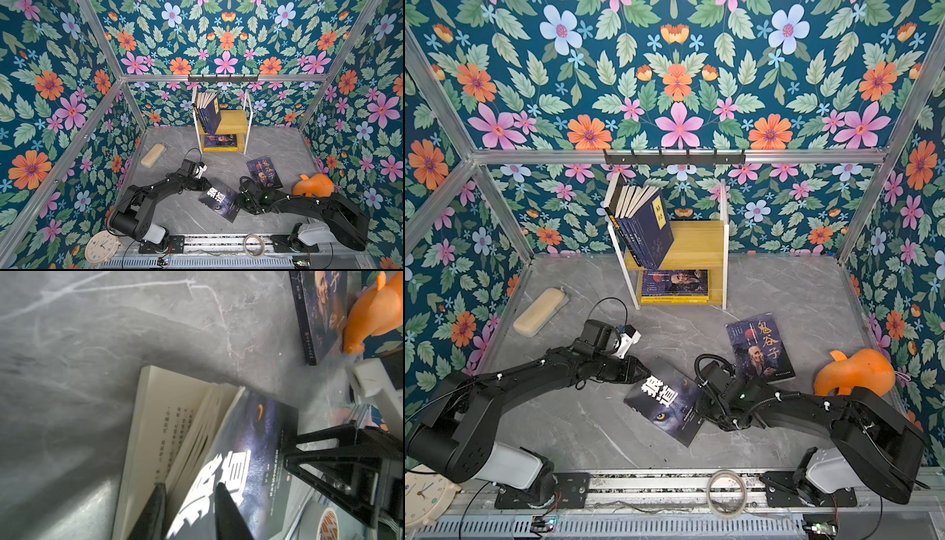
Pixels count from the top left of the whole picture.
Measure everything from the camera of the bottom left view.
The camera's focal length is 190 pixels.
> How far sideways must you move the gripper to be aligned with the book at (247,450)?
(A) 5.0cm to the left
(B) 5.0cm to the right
(B)
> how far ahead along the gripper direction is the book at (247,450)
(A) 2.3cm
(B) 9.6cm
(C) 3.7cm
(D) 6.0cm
(D)
